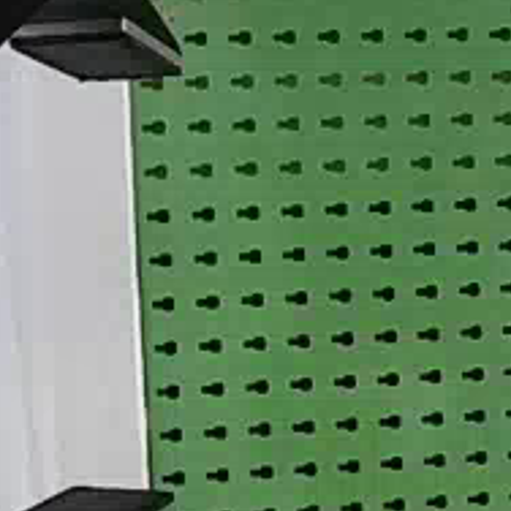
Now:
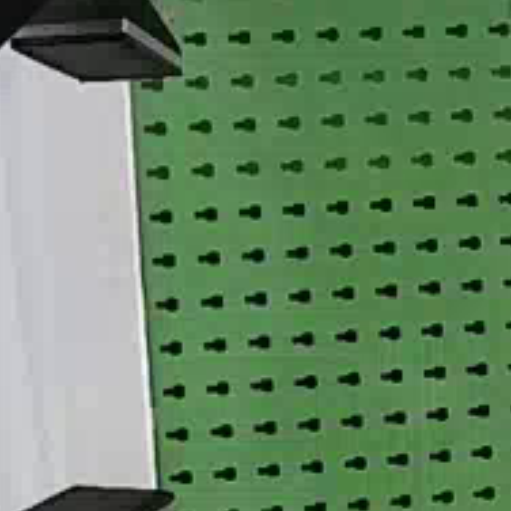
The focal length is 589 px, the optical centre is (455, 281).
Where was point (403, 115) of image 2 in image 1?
[403, 118]
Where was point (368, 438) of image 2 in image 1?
[362, 442]
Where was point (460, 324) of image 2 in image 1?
[457, 329]
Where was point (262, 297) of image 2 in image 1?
[258, 298]
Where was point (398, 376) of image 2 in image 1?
[394, 379]
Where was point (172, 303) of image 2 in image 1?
[168, 302]
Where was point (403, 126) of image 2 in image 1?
[403, 129]
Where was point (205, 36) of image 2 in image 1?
[205, 36]
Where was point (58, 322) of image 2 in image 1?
[53, 320]
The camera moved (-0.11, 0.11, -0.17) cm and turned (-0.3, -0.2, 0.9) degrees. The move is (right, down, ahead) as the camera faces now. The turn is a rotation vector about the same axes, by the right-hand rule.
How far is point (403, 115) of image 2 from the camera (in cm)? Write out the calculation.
Same point in image 1: (403, 118)
Lens distortion: small
Corrected for the turn = (403, 118) rotated by (0.3, 0.2, -0.9) degrees = (402, 116)
Shift in x = 402 - 403 = -1 px, too small to triangulate
Estimated depth ~ 62.2 cm
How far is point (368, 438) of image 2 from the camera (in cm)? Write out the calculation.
Same point in image 1: (362, 442)
Lens distortion: small
Corrected for the turn = (362, 442) rotated by (0.3, 0.2, -0.9) degrees = (367, 440)
Shift in y = 440 - 438 = 2 px, too small to triangulate
Estimated depth ~ 62.3 cm
